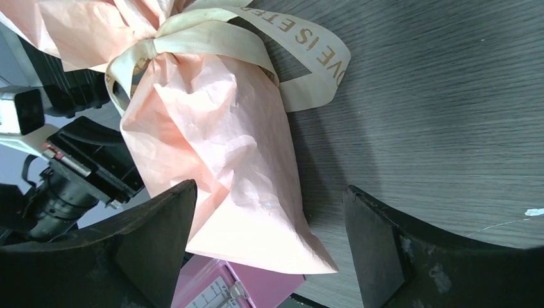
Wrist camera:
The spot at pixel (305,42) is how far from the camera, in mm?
157

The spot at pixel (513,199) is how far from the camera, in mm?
151

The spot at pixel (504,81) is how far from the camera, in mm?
132

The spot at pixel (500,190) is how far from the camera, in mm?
153

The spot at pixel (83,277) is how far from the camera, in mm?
61

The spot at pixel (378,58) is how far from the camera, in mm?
166

